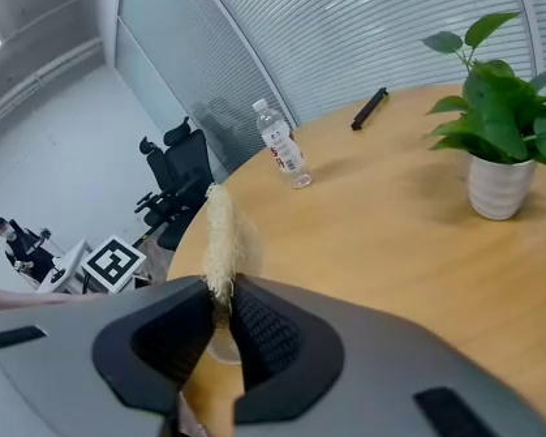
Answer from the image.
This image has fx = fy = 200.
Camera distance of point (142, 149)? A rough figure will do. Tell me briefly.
Point (142, 149) sits 1.73 metres from the camera.

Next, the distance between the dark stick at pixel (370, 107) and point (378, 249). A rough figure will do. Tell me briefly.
The 3D distance between the dark stick at pixel (370, 107) and point (378, 249) comes to 0.50 metres.

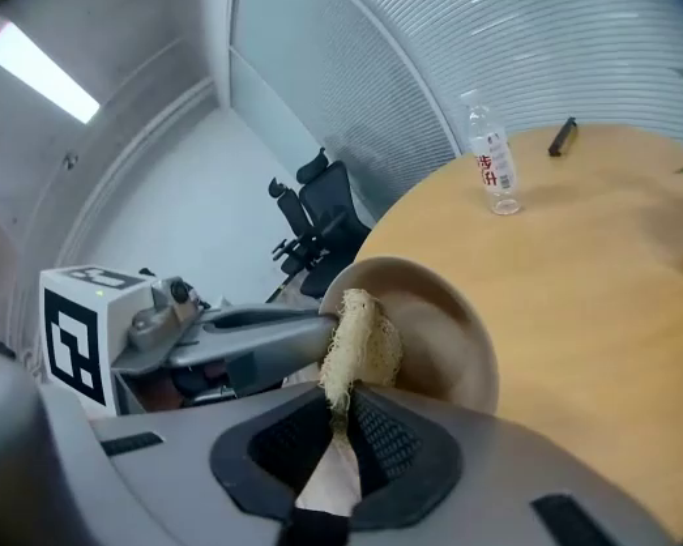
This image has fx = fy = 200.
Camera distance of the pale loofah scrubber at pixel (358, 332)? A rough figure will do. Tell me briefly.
The pale loofah scrubber at pixel (358, 332) sits 0.11 metres from the camera.

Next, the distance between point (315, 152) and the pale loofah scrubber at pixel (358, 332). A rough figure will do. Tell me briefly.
The 3D distance between point (315, 152) and the pale loofah scrubber at pixel (358, 332) comes to 1.98 metres.

